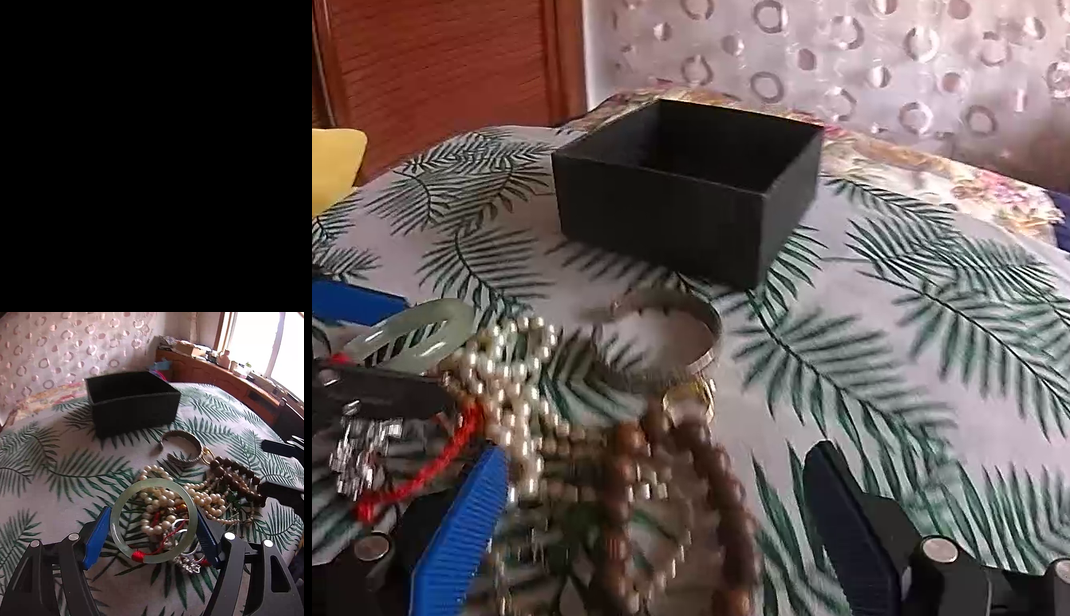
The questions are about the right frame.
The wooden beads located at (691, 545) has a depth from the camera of 15.3 cm.
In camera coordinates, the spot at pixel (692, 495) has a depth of 16.7 cm.
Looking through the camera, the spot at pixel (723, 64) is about 201.1 cm away.
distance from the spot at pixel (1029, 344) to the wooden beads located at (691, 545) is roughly 21.7 cm
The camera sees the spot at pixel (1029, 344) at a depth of 23.1 cm.
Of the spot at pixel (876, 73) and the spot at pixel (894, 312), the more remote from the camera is the spot at pixel (876, 73).
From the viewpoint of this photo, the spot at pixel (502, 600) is 13.3 cm away.
